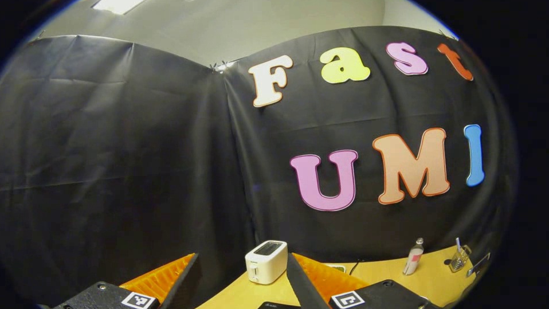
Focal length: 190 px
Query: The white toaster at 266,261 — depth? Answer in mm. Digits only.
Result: 592
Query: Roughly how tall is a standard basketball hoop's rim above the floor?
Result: A standard basketball rim is 10 feet, or about 3.05 meters, above the floor.
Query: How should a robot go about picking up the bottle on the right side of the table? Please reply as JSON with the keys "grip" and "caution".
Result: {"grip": "Close the fingers gently around the middle of the bottle's body and keep it upright", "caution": "Avoid squeezing hard or knocking the small items beside it"}
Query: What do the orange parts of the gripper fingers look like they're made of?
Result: They look like they're made of a flexible, ribbed plastic or rubber.
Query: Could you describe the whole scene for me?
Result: A wide, rounded view shows a pale yellowish tabletop in front of walls draped in black sheeting, with colorful cut-out letters fixed to the right side. A small white appliance sits on the table, with a bottle and a few other small items off to the right. Two gripper fingers reach in from the bottom edge.
